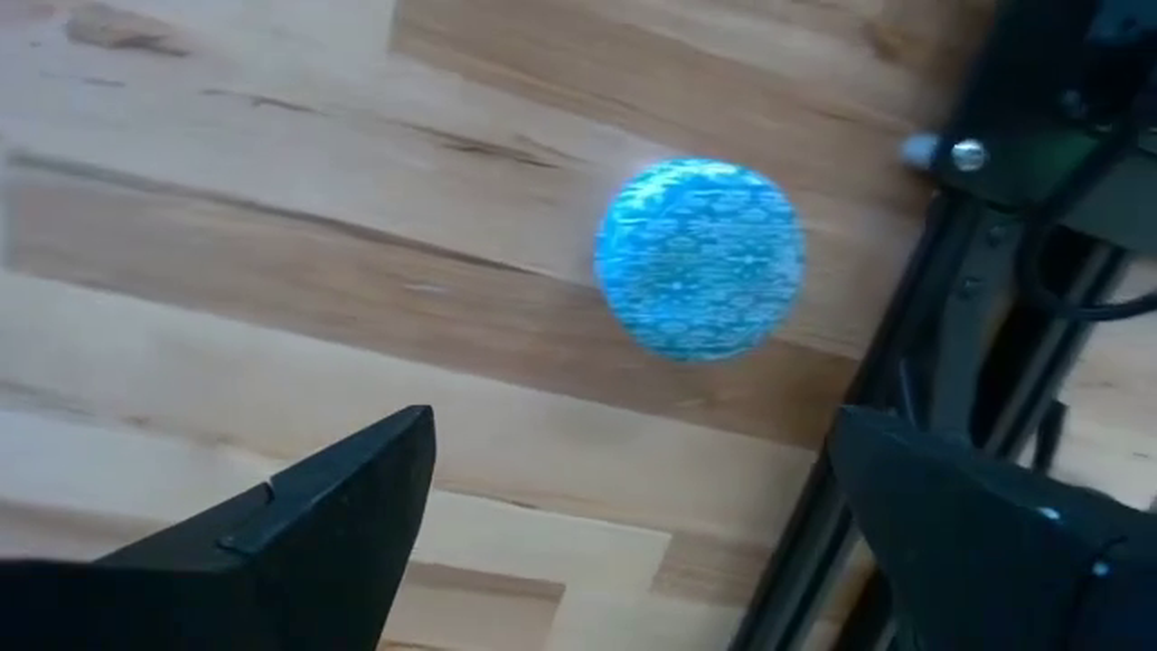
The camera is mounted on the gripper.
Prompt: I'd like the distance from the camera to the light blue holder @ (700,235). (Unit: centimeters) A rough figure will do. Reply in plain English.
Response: In this image, the depth of the light blue holder @ (700,235) is roughly 17 centimeters.

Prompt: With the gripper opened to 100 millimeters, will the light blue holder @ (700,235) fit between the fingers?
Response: yes

